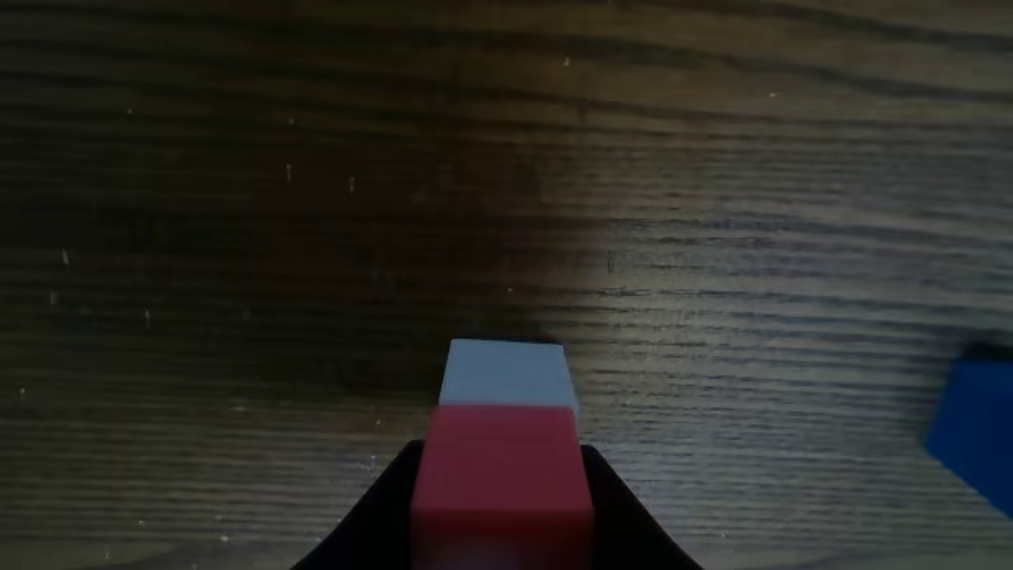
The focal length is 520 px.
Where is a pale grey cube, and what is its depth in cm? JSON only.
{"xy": [507, 377], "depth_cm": 10.4}
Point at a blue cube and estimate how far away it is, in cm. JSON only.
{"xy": [972, 431], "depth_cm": 11.6}
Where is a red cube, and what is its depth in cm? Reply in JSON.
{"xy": [502, 469], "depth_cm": 7.8}
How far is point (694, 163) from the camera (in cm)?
10.7
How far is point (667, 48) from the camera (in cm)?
10.0
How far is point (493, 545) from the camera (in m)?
0.071
